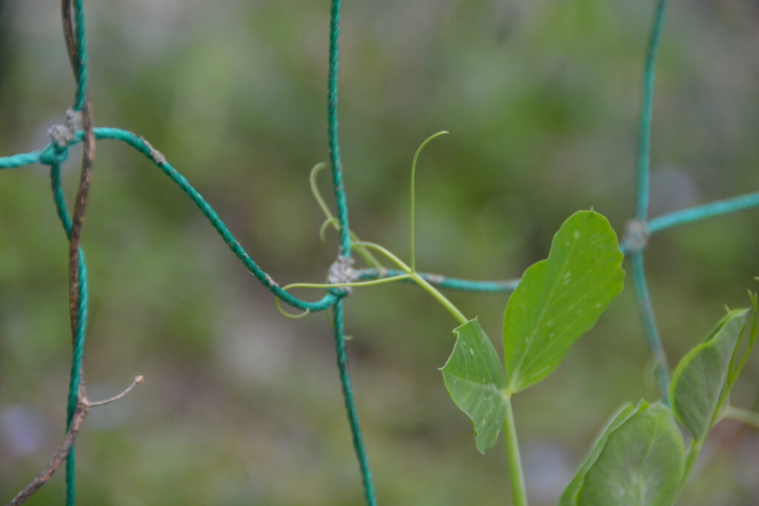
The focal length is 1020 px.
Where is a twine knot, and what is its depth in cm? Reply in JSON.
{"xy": [61, 138], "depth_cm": 26.0}
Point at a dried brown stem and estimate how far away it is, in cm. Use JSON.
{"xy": [120, 395], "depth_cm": 27.3}
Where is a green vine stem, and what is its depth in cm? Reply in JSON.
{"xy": [412, 195], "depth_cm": 25.7}
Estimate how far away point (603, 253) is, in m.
0.27
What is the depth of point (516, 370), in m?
0.28
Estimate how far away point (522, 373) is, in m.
0.28
